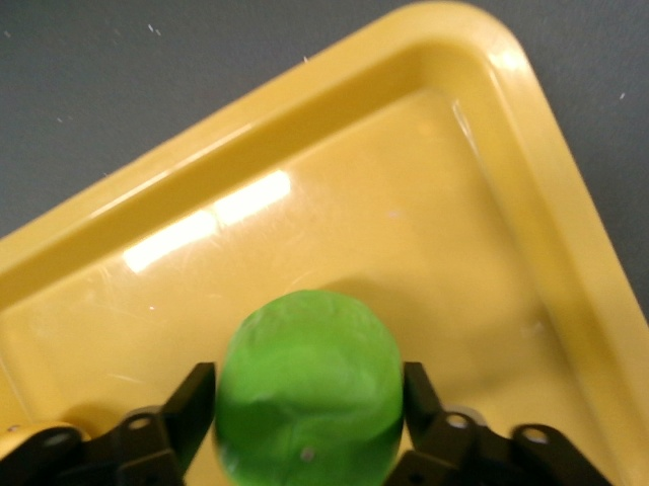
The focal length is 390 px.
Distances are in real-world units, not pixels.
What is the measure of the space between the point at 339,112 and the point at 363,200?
0.040m

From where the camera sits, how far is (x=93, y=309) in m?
0.209

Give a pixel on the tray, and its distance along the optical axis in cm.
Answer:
(527, 153), 14.6 cm

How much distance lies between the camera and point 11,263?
0.187 meters

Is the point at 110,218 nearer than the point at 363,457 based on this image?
No

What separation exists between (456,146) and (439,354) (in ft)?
0.311

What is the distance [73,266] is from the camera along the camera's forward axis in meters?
0.205

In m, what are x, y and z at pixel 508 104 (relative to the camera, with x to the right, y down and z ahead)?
(0.067, -0.052, 0.145)

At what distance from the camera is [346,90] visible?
161 mm

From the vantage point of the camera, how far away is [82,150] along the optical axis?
20.3 cm

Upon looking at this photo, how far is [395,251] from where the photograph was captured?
180mm

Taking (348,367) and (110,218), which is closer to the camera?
(348,367)

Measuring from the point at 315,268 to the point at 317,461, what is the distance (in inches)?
3.50

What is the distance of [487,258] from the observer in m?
0.173

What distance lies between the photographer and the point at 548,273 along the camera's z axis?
164 millimetres

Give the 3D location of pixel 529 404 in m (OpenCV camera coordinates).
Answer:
(0.091, 0.072, 0.176)

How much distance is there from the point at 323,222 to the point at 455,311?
0.238 feet

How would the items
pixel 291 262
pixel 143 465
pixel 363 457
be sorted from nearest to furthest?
pixel 143 465 → pixel 363 457 → pixel 291 262
